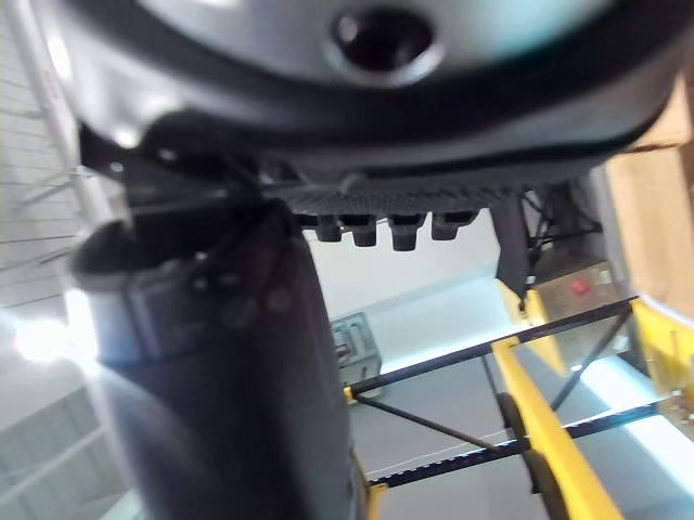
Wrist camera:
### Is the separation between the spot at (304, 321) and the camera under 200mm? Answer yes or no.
yes

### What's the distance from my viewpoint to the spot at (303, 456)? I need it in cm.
6.7cm

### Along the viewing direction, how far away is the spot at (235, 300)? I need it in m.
0.053m

